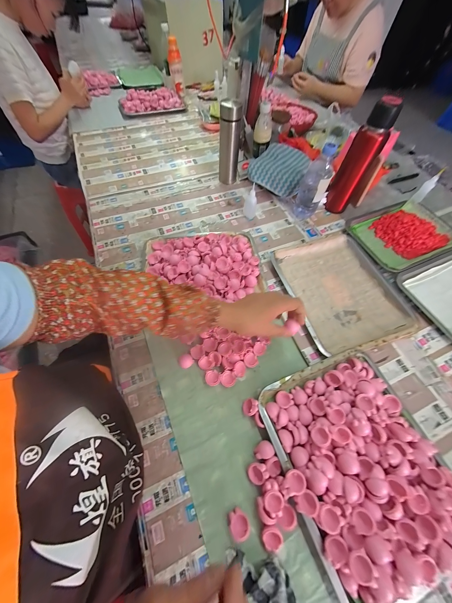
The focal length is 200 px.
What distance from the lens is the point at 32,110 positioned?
2.649 ft

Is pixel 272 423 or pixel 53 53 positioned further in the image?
pixel 53 53

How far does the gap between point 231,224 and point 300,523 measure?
0.677m

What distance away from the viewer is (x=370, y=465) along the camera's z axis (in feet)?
1.071

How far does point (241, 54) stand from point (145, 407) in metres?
0.977

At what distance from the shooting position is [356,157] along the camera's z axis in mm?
557

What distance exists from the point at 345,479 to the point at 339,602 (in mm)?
138

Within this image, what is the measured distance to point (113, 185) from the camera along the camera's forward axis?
700 millimetres

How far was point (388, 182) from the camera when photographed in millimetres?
770

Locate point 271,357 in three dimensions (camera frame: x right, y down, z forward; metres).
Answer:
(0.098, 0.119, 0.437)

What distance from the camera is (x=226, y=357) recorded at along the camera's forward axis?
16.53 inches

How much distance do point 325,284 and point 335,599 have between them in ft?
1.756

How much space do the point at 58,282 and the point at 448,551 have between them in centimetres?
63.9

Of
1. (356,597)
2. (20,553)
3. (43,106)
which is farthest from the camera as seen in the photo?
(43,106)

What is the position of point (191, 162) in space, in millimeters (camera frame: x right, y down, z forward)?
(-133, -543, 798)

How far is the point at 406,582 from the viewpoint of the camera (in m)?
0.266

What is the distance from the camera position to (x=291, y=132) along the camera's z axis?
0.860 meters

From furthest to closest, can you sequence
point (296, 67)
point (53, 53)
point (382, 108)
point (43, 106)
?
point (53, 53), point (296, 67), point (43, 106), point (382, 108)

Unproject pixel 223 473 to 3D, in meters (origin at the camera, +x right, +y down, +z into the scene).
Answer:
(-0.003, 0.288, 0.342)

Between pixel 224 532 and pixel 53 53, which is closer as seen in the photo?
pixel 224 532

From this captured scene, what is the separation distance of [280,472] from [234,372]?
6.84 inches

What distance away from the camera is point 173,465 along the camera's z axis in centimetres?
34.5

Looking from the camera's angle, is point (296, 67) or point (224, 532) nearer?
point (224, 532)
